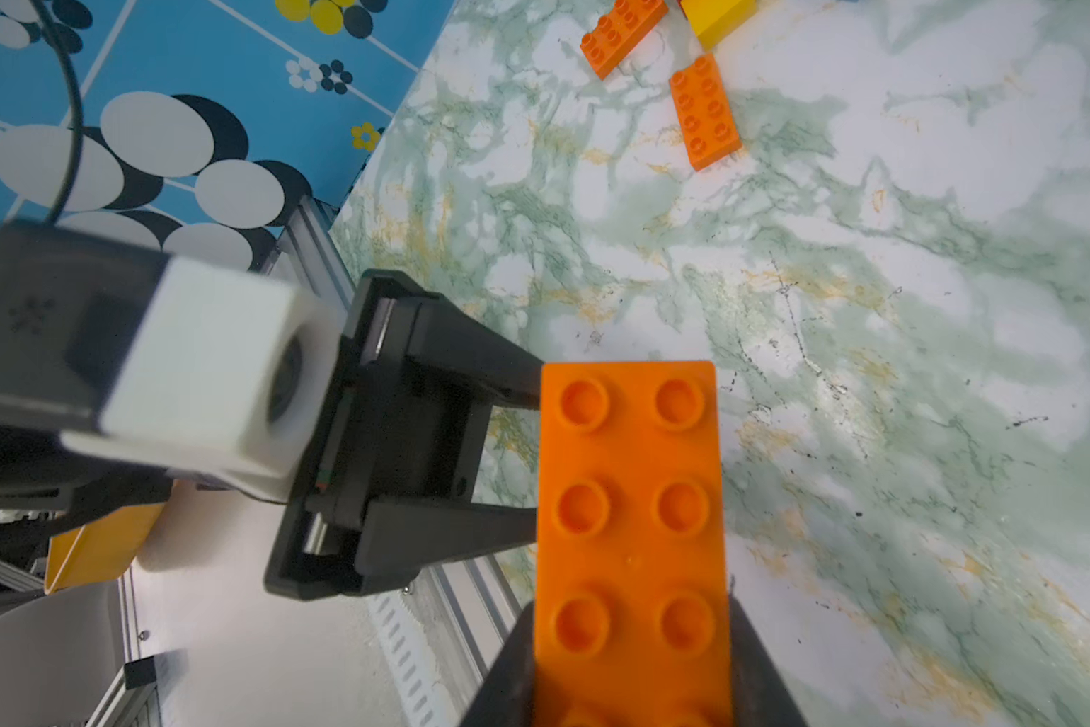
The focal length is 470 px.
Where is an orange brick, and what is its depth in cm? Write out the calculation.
Pixel: (630, 586)
Endpoints: (536, 576), (725, 576)
Apparent size = 725 - 536 = 189 px
Real size ≈ 3.0 cm
Depth = focal length × real size / apparent size = 470 × 3.0 / 189 = 7.5 cm
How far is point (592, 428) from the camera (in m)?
0.080
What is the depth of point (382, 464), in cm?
15.2
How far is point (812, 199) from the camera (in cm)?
26.2
